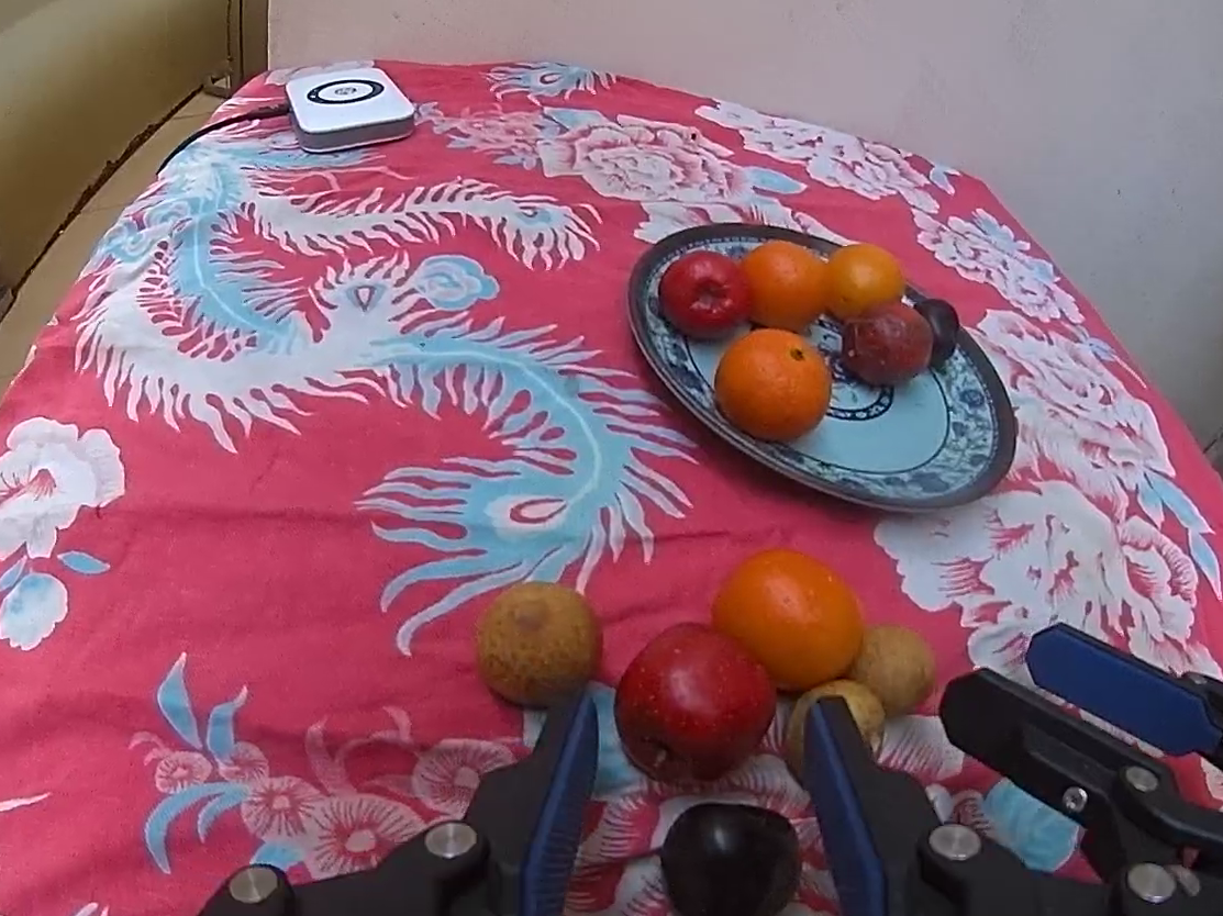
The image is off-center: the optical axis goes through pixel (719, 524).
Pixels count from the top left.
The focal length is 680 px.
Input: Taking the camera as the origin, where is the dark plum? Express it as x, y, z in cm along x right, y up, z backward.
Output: [0.7, -5.8, -10.9]
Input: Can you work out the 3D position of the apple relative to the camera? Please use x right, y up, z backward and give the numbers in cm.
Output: [0.0, -3.0, -12.3]
